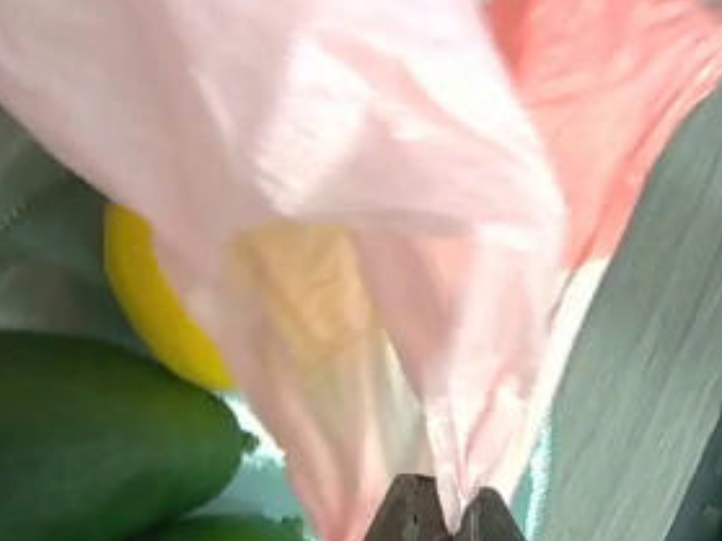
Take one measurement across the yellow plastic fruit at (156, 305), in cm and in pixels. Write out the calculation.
Physical size: about 4.7 cm
Edges: (106, 216), (203, 387)
Apparent size = sqrt((203 - 106)^2 + (387 - 216)^2) = 197 px
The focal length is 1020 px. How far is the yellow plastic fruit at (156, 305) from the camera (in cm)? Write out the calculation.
Distance from the camera = focal length * physical size / apparent size = 1020 * 4.7 / 197 = 24.3 cm
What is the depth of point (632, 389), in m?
0.384
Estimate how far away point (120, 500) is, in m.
0.244
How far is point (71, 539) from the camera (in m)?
0.241
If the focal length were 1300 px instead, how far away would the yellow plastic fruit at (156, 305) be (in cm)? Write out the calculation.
Distance from the camera = focal length * physical size / apparent size = 1300 * 4.7 / 197 = 31.0 cm
